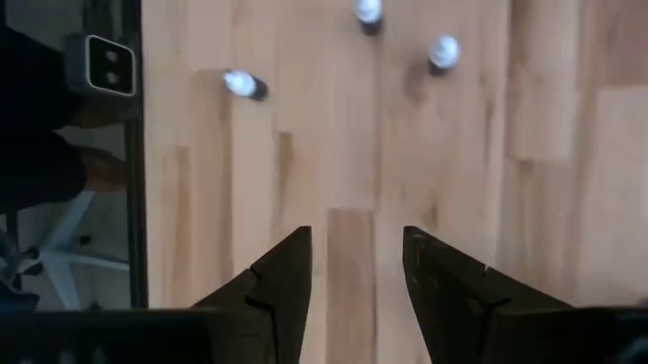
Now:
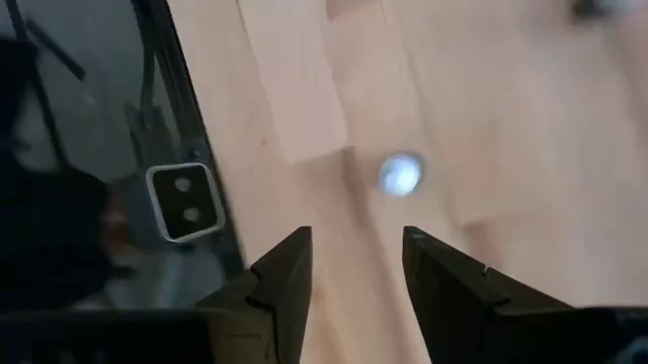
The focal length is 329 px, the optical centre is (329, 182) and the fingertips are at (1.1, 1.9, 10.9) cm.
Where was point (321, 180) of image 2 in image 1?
[207, 85]
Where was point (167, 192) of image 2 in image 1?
[98, 55]
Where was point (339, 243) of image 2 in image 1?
[207, 129]
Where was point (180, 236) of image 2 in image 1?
[100, 86]
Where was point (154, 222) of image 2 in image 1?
[84, 70]
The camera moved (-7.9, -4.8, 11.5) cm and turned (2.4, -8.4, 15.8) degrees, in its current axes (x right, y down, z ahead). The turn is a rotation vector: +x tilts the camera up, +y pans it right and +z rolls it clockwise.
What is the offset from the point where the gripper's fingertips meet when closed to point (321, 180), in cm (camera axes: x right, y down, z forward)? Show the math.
Same point in image 1: (207, 85)
Lens distortion: small
Without the rotation = (207, 85) rotated by (-2.4, 8.4, -15.8) degrees = (241, 132)
Parallax in x = 241 - 321 = -80 px
Pixels from centre = 241 - 329 = -88 px
Depth = (focal length * move right - pixels from centre * move ahead) / parallax = (329 * (-7.9) - (-88) * 11.5) / (-80) = (-2599.1 - (-1012)) / (-80) = -1587.1 / (-80) = 19.8 cm
Right of the camera = (x - centre x) * depth / focal length = (321 - 329) * 19.8 / 329 = -0.5 cm
Down from the camera = (y - centre y) * depth / focal length = (180 - 182) * 19.8 / 329 = -0.1 cm
From the fingertips = (right, down, depth) - fingertips = (-0.5, -0.1, 19.8) - (1.1, 1.9, 10.9) = (-1.6, -2.0, 8.9) cm
Is that point where the fingertips would close? no
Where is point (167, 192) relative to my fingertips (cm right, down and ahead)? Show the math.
Same point in image 1: (98, 55)
Lens distortion: small
Without the rotation = (98, 55) rotated by (-2.4, 8.4, -15.8) degrees = (145, 135)
Parallax in y = 135 - 192 = -57 px
Pixels from centre = 135 - 182 = -47 px
Depth = (focal length * move down - pixels from centre * move ahead) / parallax = (329 * (-4.8) - (-47) * 11.5) / (-57) = (-1579.2 - (-540.5)) / (-57) = -1038.7 / (-57) = 18.2 cm
Right of the camera = (x - centre x) * depth / focal length = (167 - 329) * 18.2 / 329 = -9.0 cm
Down from the camera = (y - centre y) * depth / focal length = (192 - 182) * 18.2 / 329 = 0.6 cm
From the fingertips = (right, down, depth) - fingertips = (-9.0, 0.6, 18.2) - (1.1, 1.9, 10.9) = (-10.1, -1.3, 7.3) cm
Is that point where the fingertips would close? no
